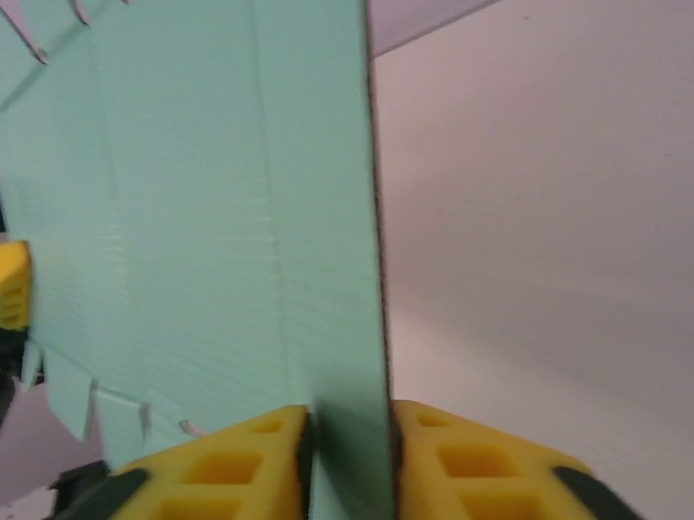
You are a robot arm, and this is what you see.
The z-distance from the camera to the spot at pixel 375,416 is 8.4 cm.
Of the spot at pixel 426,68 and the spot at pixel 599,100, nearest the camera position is the spot at pixel 599,100.
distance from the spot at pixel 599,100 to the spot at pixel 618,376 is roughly 22.4 cm
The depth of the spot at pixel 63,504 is 43.9 cm.
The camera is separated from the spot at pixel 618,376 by 24.6 cm.
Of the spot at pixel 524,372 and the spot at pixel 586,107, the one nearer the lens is the spot at pixel 524,372.
